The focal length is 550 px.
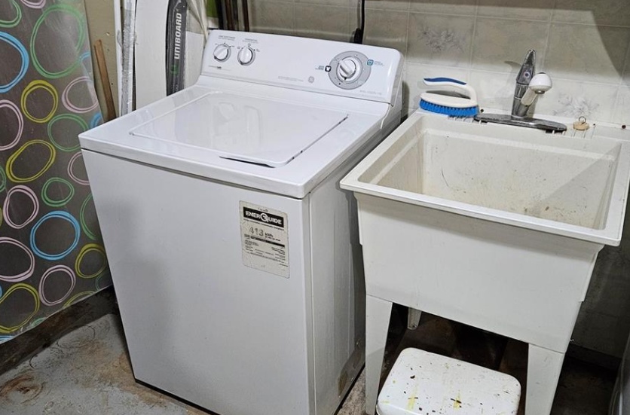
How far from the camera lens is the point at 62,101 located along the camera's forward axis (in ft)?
5.54

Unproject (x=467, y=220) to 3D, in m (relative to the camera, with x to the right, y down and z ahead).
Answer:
(0.31, 0.03, 1.13)

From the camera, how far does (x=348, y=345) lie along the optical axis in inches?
63.1

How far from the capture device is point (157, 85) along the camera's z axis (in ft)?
5.70

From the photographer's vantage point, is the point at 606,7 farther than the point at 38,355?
No

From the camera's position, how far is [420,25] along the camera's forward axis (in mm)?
1555

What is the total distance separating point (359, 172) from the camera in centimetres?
122

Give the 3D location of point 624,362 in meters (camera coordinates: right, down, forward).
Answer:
(0.84, 0.42, 1.49)

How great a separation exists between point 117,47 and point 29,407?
1.15 m

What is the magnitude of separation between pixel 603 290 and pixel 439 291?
27.3 inches

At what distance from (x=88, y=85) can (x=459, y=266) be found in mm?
1289

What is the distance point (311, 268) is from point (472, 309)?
0.38 meters

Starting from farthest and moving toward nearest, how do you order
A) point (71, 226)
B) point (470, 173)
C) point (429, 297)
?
1. point (71, 226)
2. point (470, 173)
3. point (429, 297)

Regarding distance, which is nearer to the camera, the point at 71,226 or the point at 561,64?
the point at 561,64

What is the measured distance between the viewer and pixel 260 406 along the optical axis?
4.94ft

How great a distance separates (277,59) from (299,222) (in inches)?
24.1

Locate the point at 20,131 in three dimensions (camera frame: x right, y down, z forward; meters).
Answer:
(-0.85, -0.22, 1.58)

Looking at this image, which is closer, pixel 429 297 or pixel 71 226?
pixel 429 297

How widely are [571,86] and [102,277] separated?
1608 mm

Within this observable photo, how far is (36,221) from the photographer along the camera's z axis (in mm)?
1683

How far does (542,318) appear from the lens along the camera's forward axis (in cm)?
117

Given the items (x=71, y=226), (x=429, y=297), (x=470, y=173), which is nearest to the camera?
(x=429, y=297)

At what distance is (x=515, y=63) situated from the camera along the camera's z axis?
148 cm
